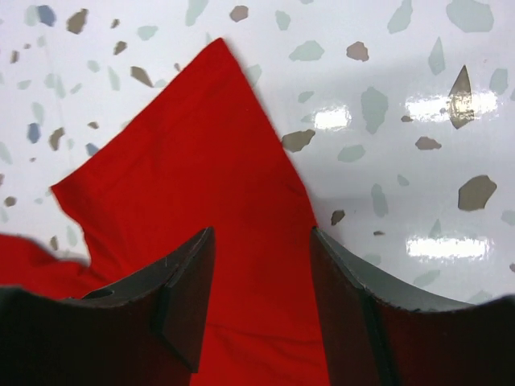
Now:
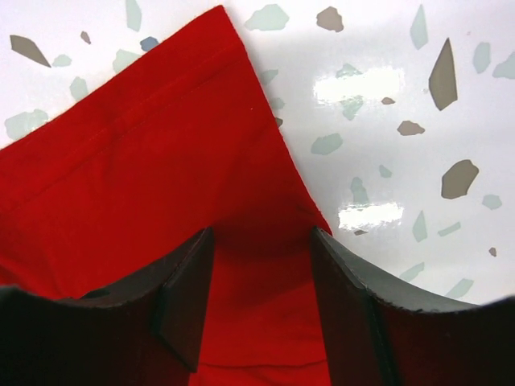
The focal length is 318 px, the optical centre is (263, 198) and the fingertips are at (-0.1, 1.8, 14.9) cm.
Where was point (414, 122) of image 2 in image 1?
[431, 138]
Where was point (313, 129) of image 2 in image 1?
[340, 141]
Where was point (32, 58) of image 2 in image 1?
[143, 82]
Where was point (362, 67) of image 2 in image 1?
[384, 89]
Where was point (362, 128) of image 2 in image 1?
[383, 141]
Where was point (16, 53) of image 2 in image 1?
[133, 78]
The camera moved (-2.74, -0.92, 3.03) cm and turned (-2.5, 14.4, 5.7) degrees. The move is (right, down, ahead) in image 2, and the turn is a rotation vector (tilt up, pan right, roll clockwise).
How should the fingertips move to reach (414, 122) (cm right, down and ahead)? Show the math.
Match in image 1: (431, 138)
Lens distortion: small
Corrected for the turn = (431, 138) rotated by (2.5, -14.4, -5.7) degrees = (334, 118)
Parallax in x = 334 - 414 = -80 px
Pixels from centre = 334 - 263 = 71 px
Depth = (focal length * move right - pixels from centre * move ahead) / parallax = (318 * (-2.74) - 71 * 3.03) / (-80) = (-871.32 - 215.13) / (-80) = -1086.45 / (-80) = 13.6 cm
Right of the camera = (x - centre x) * depth / focal length = (414 - 263) * 13.6 / 318 = 6.5 cm
Down from the camera = (y - centre y) * depth / focal length = (122 - 198) * 13.6 / 318 = -3.3 cm
Offset = (right, down, depth) - fingertips = (6.5, -3.3, 13.6) - (-0.1, 1.8, 14.9) = (6.6, -5.1, -1.3) cm
If I closed now, would that point be between the fingertips? no
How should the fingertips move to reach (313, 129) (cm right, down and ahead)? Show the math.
Match in image 1: (340, 141)
Lens distortion: small
Corrected for the turn = (340, 141) rotated by (2.5, -14.4, -5.7) degrees = (252, 125)
Parallax in x = 252 - 313 = -61 px
Pixels from centre = 252 - 263 = -11 px
Depth = (focal length * move right - pixels from centre * move ahead) / parallax = (318 * (-2.74) - (-11) * 3.03) / (-61) = (-871.32 - (-33.33)) / (-61) = -837.99 / (-61) = 13.7 cm
Right of the camera = (x - centre x) * depth / focal length = (313 - 263) * 13.7 / 318 = 2.2 cm
Down from the camera = (y - centre y) * depth / focal length = (129 - 198) * 13.7 / 318 = -3.0 cm
Offset = (right, down, depth) - fingertips = (2.2, -3.0, 13.7) - (-0.1, 1.8, 14.9) = (2.3, -4.8, -1.2) cm
If I closed now, would that point be between the fingertips? no
